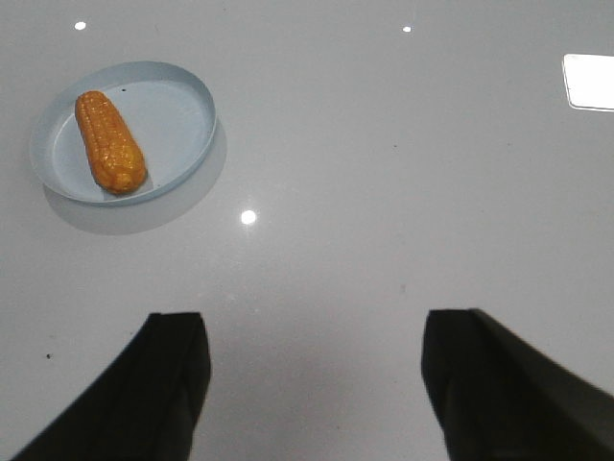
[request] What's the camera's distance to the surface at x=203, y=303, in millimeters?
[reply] 389
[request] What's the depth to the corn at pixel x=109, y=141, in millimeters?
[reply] 430
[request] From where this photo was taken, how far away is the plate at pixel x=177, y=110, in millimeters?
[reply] 503
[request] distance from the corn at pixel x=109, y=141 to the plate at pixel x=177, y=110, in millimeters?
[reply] 95
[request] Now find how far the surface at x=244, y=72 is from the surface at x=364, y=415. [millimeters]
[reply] 374
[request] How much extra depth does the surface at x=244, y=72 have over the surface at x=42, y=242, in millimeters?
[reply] 101
